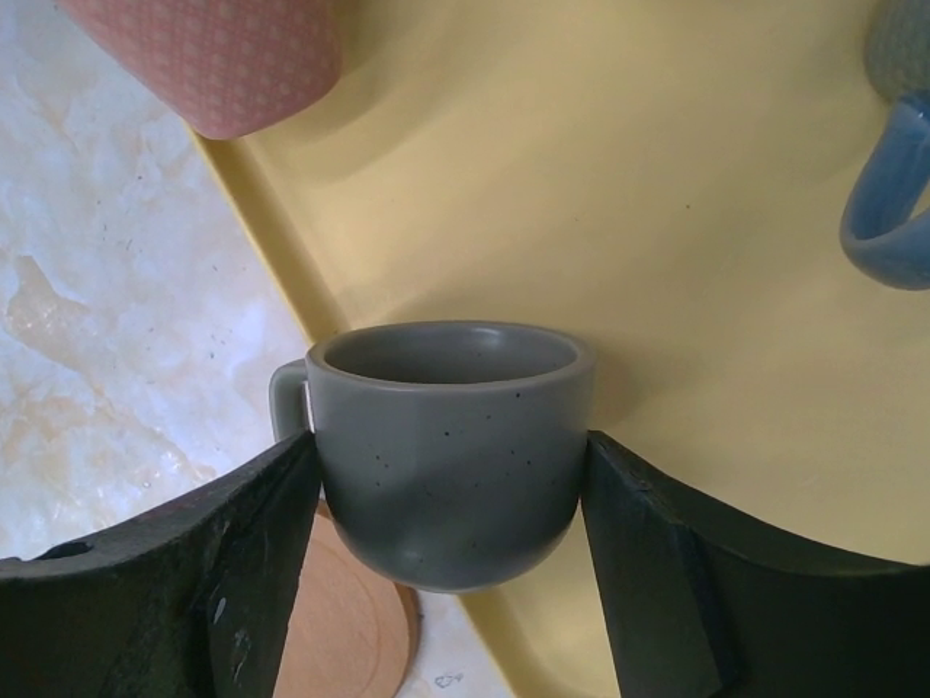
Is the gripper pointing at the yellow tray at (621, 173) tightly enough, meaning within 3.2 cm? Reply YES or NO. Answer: NO.
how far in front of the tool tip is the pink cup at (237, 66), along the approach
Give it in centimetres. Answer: Still 4.5 cm.
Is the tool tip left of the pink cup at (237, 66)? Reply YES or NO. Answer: NO.
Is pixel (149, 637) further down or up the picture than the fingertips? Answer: Pixel (149, 637) is further down in the picture.
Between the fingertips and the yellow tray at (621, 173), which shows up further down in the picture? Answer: The fingertips are further down in the picture.
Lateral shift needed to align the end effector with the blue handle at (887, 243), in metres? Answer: Just about 0.073 m right.
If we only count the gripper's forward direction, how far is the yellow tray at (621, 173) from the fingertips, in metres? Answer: Looks like 0.055 m.
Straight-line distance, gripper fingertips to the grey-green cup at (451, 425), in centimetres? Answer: Distance is 4.4 cm.
